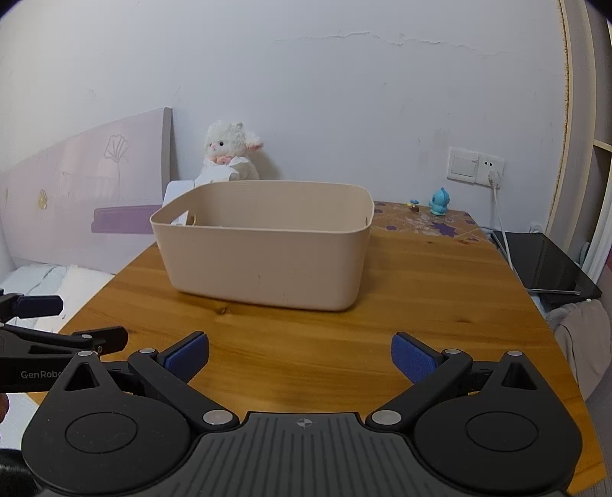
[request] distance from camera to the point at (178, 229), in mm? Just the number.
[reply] 313
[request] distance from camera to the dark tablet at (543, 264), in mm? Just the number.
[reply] 534
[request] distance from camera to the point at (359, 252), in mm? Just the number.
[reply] 305
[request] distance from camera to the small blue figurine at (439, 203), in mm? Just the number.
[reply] 651
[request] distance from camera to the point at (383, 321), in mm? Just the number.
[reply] 350
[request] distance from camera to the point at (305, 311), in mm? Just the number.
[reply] 367
